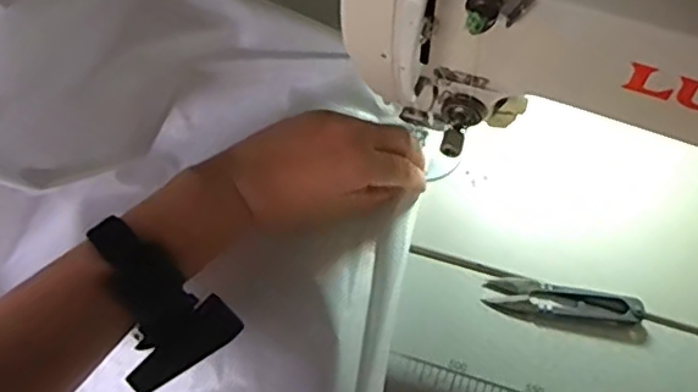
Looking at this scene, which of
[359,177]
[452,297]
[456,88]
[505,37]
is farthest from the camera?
[452,297]

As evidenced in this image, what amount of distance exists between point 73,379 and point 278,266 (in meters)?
0.15

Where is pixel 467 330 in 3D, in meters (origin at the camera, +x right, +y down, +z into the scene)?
(0.081, 0.091, 0.476)

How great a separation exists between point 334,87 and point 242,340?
7.59 inches

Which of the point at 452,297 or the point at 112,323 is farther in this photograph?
the point at 452,297

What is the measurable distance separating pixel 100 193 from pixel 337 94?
181 mm

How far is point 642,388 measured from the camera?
0.45 m

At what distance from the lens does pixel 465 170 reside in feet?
1.74

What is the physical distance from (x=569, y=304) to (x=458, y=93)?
17.3cm

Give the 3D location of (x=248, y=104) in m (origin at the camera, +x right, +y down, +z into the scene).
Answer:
(-0.073, -0.067, 0.514)

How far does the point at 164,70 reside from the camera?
44.9 cm

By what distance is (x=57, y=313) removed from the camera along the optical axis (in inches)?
14.87

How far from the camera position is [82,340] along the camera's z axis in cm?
38.6

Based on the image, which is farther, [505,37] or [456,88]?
[456,88]

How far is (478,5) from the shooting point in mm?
327

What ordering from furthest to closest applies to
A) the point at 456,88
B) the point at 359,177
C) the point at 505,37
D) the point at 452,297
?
1. the point at 452,297
2. the point at 359,177
3. the point at 456,88
4. the point at 505,37

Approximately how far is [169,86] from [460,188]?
0.22 meters

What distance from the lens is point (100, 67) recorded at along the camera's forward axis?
0.41 metres

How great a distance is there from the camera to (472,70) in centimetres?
37.7

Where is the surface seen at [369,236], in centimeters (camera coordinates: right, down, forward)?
(1.4, 2.9, 49.9)

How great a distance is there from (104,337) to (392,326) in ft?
0.58

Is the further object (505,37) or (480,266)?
(480,266)

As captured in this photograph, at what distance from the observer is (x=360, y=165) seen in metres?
0.44
